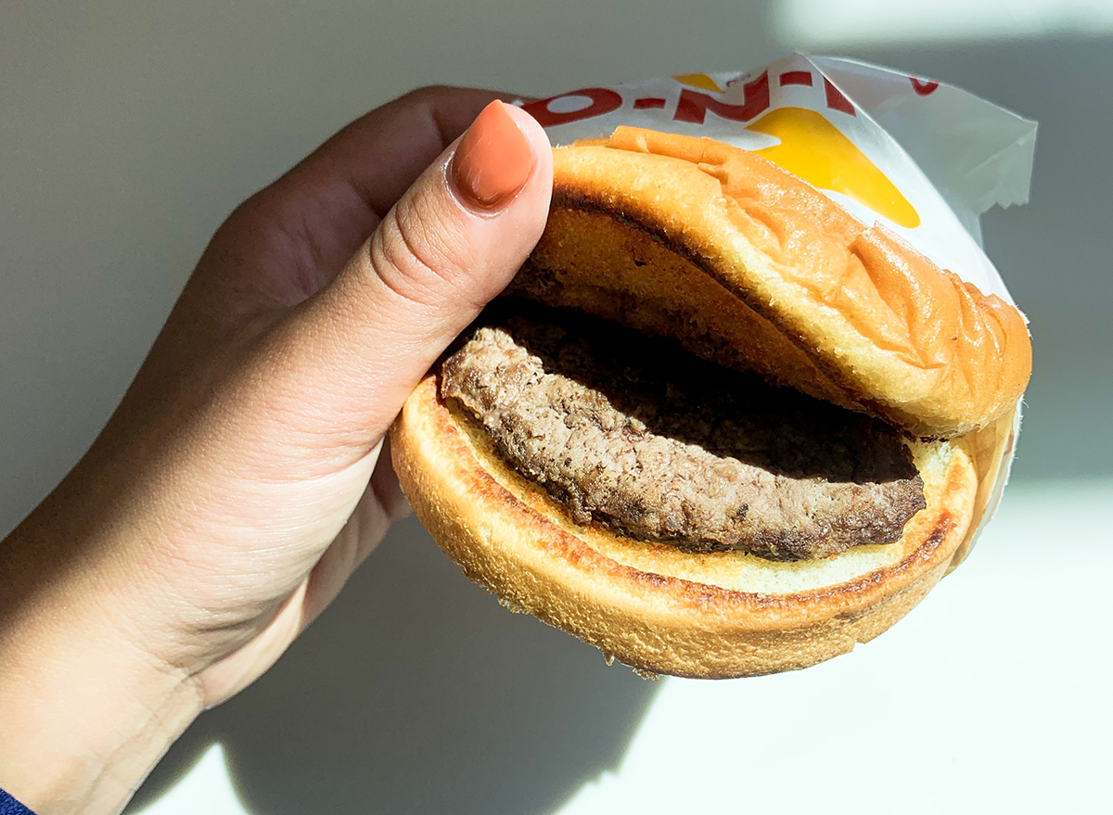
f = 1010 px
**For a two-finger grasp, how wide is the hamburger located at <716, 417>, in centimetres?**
Approximately 10.1 centimetres

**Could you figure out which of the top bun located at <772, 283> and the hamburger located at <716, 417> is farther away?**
The hamburger

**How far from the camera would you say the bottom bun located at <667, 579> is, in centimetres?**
Approximately 16.0 centimetres

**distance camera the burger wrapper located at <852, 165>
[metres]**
Approximately 0.182 metres

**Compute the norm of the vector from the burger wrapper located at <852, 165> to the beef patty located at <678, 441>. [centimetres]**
Approximately 6.2 centimetres

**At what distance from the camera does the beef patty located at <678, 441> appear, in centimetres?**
Approximately 16.6 centimetres

